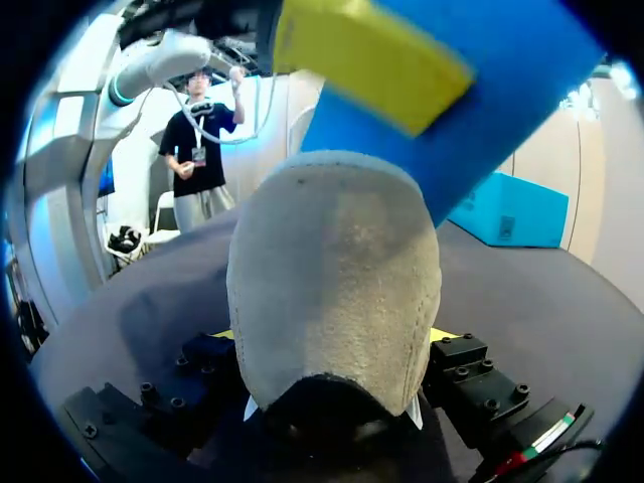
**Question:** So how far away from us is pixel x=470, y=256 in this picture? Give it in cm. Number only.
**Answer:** 29.0

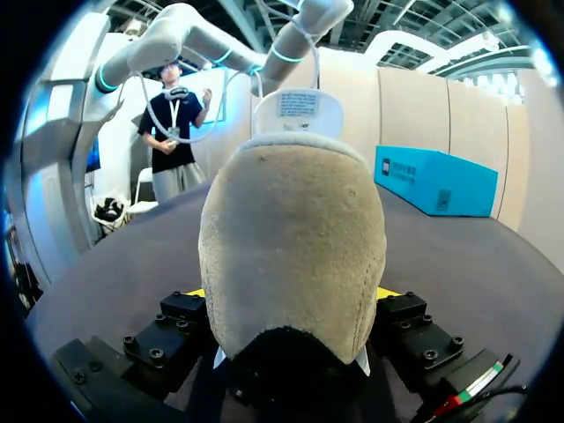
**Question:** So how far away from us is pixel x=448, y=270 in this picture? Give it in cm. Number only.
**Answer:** 15.9

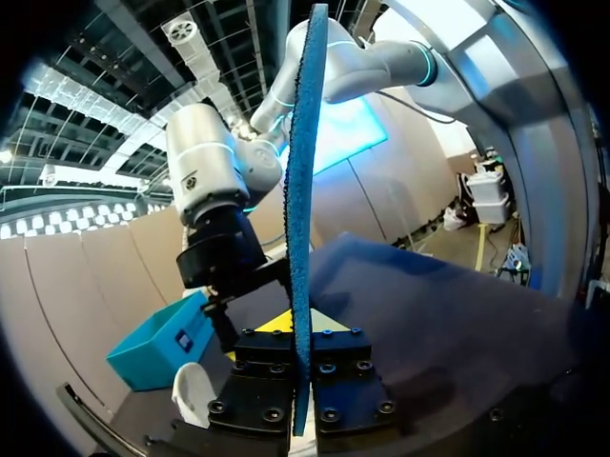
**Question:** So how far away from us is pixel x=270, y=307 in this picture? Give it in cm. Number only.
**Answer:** 59.1

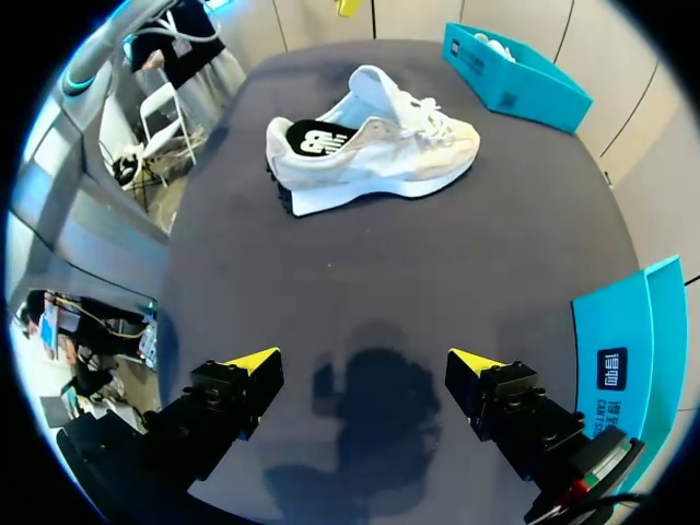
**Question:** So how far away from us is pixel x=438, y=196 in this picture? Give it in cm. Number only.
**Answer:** 29.0

